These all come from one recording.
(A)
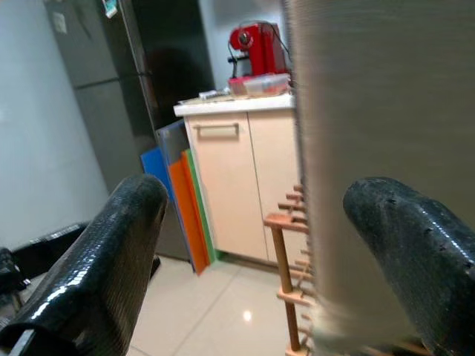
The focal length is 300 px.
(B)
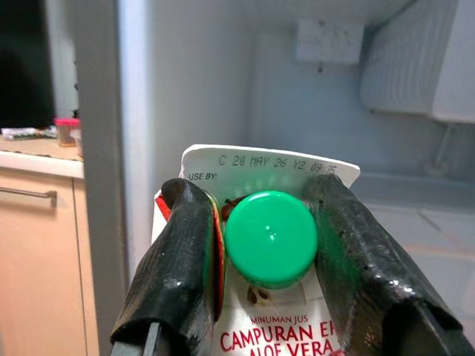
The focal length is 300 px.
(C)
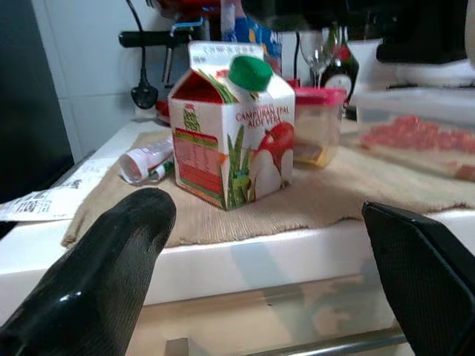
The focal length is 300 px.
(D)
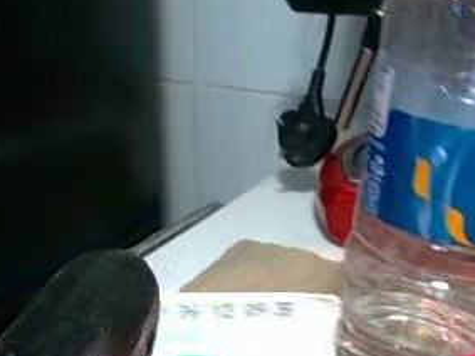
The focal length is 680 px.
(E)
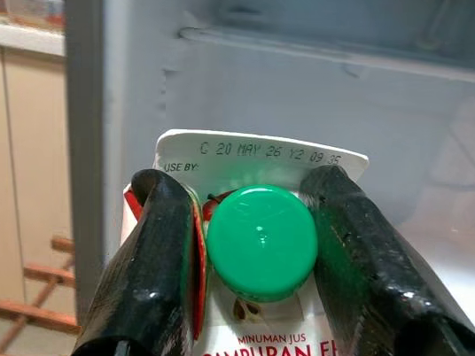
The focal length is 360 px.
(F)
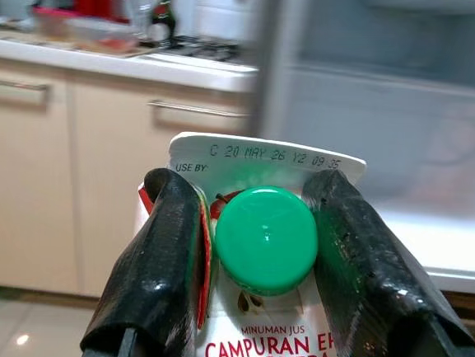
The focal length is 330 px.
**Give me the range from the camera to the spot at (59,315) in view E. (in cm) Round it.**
I'd say 28 centimeters.

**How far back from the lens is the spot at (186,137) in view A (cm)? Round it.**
Somewhere near 129 centimeters.

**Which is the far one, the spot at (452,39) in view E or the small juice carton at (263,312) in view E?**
The spot at (452,39) in view E is more distant.

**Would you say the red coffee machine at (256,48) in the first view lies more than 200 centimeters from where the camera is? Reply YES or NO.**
NO.

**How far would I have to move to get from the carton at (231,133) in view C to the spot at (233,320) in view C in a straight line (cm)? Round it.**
They're about 13 centimeters apart.

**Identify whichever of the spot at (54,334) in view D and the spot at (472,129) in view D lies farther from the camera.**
I think the spot at (472,129) in view D.

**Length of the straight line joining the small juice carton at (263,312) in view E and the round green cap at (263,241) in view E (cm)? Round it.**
approx 2 centimeters

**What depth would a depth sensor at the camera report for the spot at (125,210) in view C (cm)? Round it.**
It's roughly 8 centimeters from the lens.

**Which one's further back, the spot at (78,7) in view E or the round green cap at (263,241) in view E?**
It's the spot at (78,7) in view E.

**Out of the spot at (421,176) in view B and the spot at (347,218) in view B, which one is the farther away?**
The spot at (421,176) in view B, by depth.

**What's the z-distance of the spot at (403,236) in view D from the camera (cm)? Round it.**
19 centimeters.

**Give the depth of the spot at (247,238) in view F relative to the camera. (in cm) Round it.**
I'd say 8 centimeters.

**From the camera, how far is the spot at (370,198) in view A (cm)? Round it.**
Somewhere near 9 centimeters.

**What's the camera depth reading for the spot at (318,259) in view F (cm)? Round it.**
9 centimeters.

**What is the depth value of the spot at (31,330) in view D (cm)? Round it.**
It's 7 centimeters away.

